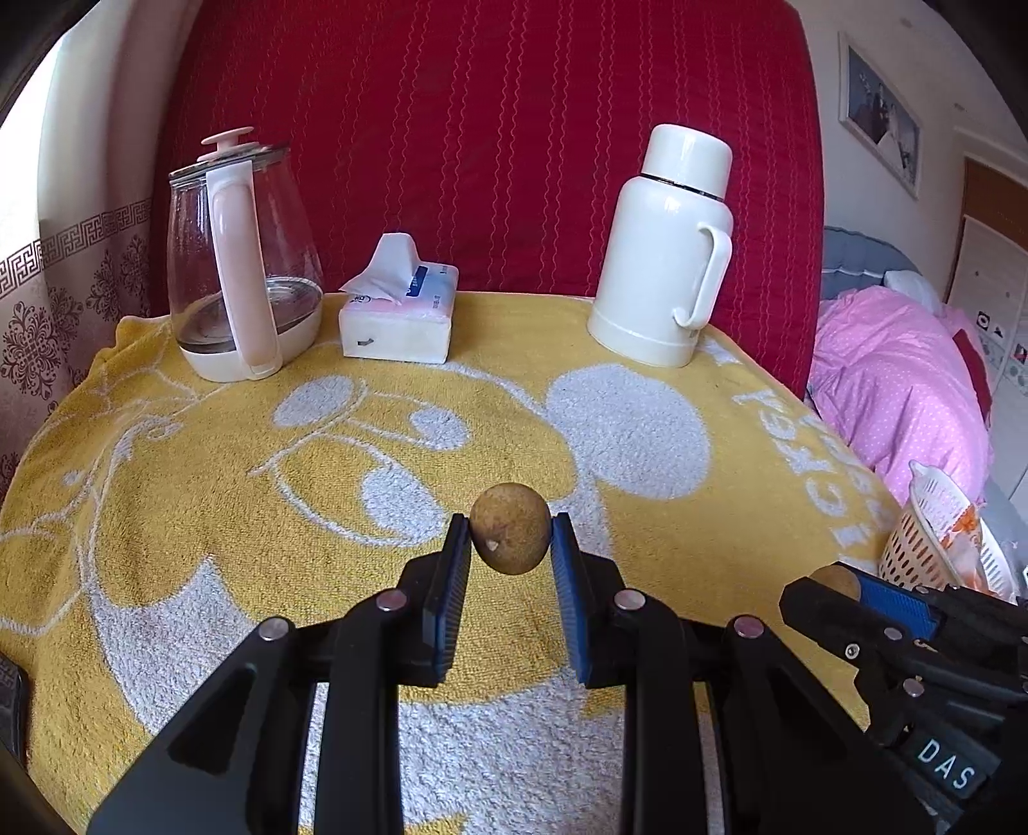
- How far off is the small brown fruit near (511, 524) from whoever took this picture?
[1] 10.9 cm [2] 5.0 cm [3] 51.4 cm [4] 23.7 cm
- [1] 10.9 cm
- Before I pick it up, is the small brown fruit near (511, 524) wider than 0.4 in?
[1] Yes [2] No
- [1] Yes
